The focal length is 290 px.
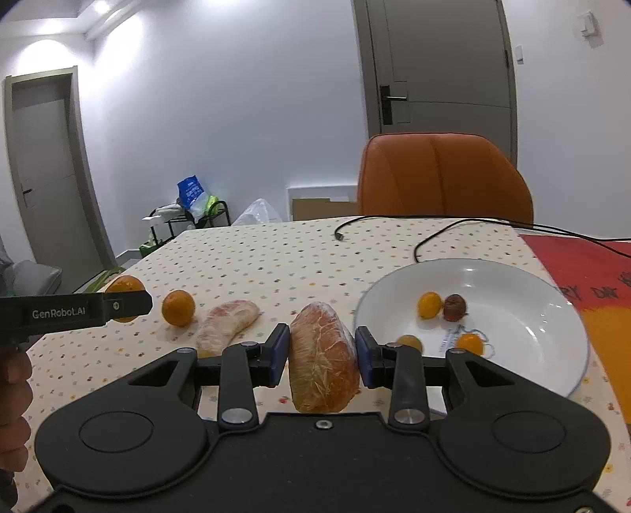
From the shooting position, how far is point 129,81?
5.485 ft

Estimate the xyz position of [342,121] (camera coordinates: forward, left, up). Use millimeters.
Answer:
(1551, -102, 798)

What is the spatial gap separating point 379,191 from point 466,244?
23.8cm

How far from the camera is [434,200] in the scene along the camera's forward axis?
0.665m

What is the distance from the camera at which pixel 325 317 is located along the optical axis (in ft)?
0.448

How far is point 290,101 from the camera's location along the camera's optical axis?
5.111 feet

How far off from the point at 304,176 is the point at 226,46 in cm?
105.0

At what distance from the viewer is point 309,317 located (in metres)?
0.138

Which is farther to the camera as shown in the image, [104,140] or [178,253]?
[104,140]

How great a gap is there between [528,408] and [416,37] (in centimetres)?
178.2

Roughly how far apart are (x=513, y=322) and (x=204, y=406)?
29.0 centimetres

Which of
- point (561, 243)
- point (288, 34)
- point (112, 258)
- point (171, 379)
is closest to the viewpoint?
point (171, 379)

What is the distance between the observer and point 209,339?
0.259 metres

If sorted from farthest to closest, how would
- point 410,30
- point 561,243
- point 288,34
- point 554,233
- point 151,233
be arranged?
point 151,233, point 288,34, point 410,30, point 554,233, point 561,243

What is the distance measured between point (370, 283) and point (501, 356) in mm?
177

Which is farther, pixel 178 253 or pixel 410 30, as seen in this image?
pixel 410 30

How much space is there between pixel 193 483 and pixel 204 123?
2.103 metres

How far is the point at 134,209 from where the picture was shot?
2.202 m

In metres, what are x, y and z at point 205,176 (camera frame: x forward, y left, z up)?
(1.900, 0.837, 0.596)

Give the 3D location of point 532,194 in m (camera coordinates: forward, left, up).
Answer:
(1.232, -1.084, 0.349)

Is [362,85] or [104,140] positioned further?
[104,140]

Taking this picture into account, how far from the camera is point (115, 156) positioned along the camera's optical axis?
201.3 cm

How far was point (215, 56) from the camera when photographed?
149.7 cm
